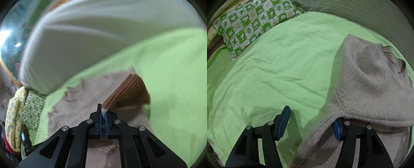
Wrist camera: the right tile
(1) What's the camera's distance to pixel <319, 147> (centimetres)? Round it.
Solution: 9 cm
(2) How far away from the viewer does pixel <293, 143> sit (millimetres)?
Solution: 104 mm
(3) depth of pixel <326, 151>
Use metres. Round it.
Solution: 0.09 m
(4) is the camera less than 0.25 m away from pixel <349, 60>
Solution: yes
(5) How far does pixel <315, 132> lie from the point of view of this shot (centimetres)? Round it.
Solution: 8 cm
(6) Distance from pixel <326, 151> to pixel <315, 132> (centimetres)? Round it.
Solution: 5 cm
